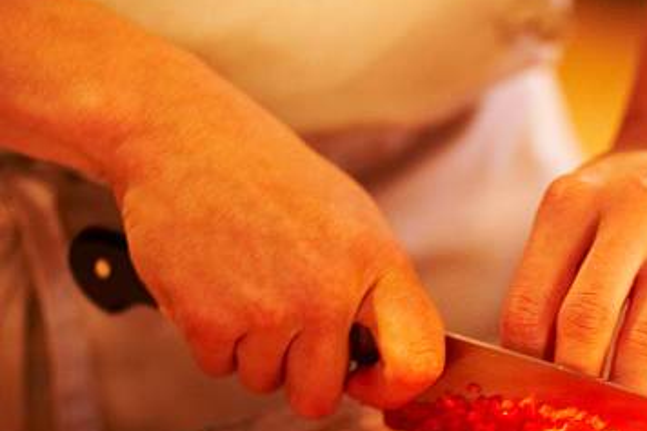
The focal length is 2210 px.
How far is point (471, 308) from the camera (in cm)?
97.7
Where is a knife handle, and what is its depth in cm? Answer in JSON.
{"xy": [128, 290], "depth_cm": 84.3}
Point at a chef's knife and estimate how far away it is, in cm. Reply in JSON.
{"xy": [462, 353], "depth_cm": 80.5}
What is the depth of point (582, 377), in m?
0.789
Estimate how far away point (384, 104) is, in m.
0.913
